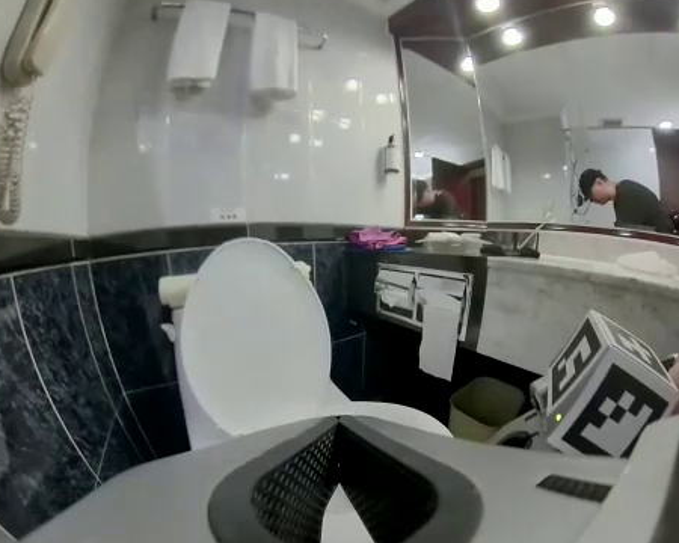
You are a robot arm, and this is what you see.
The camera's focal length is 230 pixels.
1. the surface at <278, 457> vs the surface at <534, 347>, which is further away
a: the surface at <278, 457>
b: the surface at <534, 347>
b: the surface at <534, 347>
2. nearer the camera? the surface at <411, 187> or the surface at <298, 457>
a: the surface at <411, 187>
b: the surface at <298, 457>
b: the surface at <298, 457>
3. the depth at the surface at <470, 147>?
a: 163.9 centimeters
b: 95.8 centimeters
b: 95.8 centimeters
